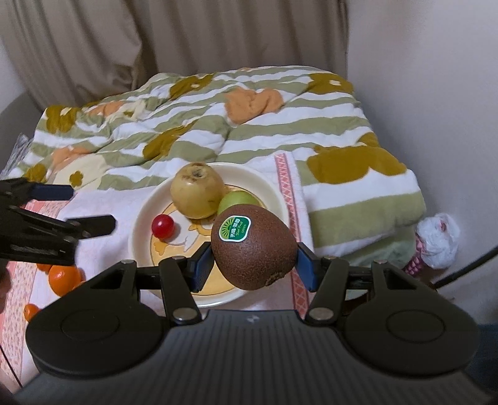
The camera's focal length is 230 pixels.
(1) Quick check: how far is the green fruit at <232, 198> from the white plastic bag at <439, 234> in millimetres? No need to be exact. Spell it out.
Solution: Five hundred ninety-eight millimetres
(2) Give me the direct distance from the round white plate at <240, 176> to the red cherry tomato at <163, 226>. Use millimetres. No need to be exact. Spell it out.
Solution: One hundred twenty-four millimetres
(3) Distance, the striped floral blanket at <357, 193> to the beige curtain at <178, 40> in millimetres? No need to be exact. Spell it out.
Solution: One thousand two hundred forty-five millimetres
